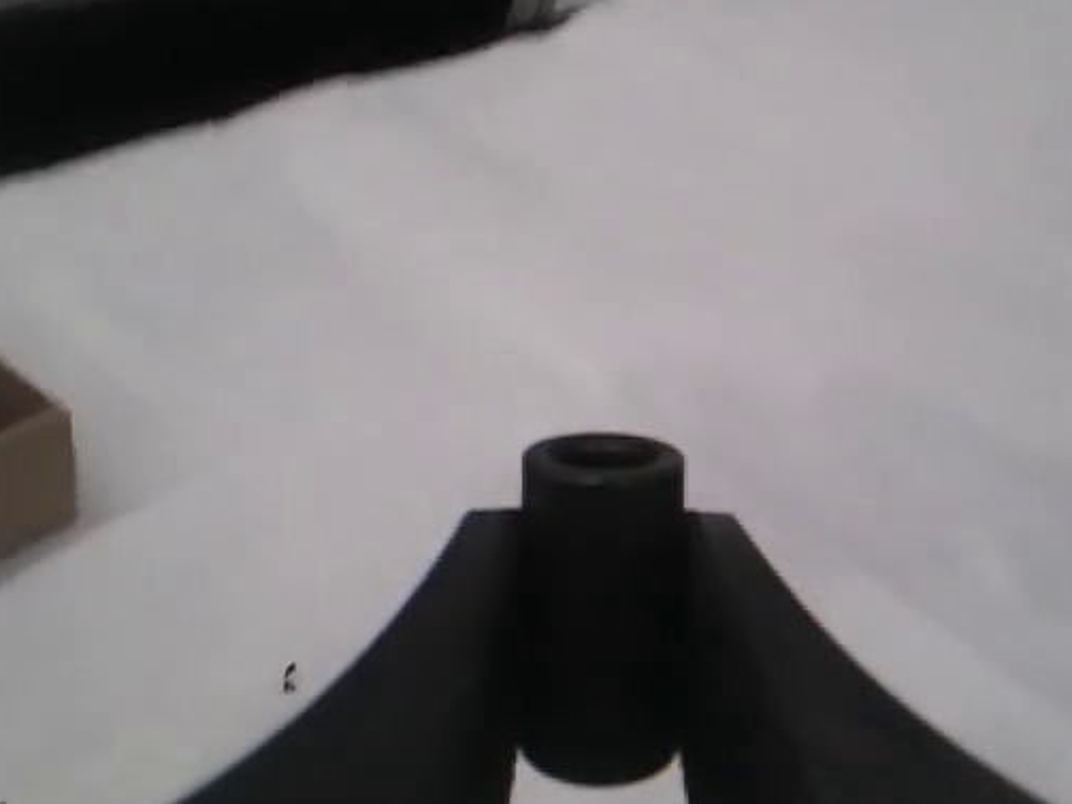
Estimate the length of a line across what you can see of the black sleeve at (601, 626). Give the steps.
Physical size ≈ 3.6 cm
Edges: (601, 433), (601, 785)
Size in the image = 785 − 433 = 352 px
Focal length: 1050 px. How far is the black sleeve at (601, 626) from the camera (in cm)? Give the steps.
Depth = focal length × physical size ÷ size in the image = 1050 × 3.6 ÷ 352 = 10.7 cm
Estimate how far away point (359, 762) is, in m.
0.07
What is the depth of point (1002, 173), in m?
0.69
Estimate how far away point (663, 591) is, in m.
0.11
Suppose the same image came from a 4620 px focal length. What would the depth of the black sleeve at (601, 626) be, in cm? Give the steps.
Depth = focal length × physical size ÷ size in the image = 4620 × 3.6 ÷ 352 = 47.2 cm
